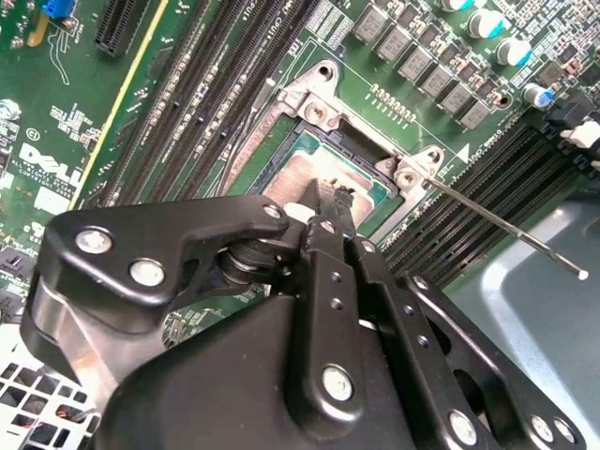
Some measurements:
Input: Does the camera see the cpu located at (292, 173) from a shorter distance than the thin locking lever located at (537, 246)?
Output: no
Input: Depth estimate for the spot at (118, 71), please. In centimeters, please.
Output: 13.7 centimeters
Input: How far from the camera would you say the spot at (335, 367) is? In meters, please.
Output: 0.066 meters
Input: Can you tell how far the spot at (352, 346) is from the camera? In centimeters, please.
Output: 7.3 centimeters
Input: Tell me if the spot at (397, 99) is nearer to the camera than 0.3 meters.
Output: yes
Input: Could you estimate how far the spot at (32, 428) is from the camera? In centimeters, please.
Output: 21.9 centimeters
